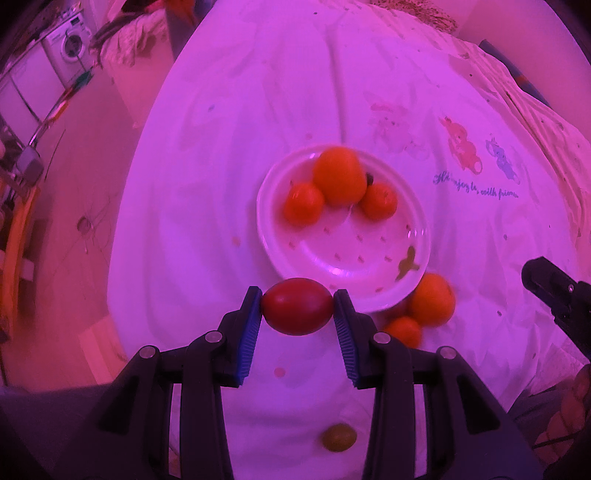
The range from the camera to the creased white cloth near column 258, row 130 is 264 millimetres.
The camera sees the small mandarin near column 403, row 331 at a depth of 188 millimetres.
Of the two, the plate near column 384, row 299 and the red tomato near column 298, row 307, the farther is the plate.
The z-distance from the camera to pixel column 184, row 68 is 240 millimetres.
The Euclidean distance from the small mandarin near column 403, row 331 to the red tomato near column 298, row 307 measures 142 millimetres.
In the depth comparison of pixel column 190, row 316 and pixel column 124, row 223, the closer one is pixel column 190, row 316.
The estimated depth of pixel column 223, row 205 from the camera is 205 millimetres.
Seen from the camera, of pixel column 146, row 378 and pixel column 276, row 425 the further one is pixel column 276, row 425.
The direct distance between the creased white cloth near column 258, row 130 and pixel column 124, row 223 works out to 204 millimetres.
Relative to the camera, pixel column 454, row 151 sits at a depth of 324 millimetres.
